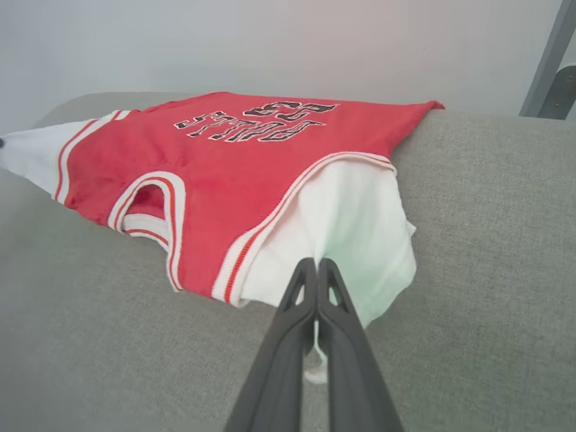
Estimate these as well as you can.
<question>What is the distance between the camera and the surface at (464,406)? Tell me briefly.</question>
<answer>The surface at (464,406) sits about 16.9 cm away.</answer>
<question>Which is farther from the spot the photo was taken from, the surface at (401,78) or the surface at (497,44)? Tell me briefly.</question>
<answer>The more distant is the surface at (401,78).</answer>
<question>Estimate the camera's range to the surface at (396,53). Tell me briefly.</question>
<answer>It's roughly 46.2 cm from the lens.</answer>
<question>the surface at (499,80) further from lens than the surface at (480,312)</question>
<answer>yep</answer>
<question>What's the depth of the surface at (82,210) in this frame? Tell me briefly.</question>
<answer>About 31.9 cm.</answer>
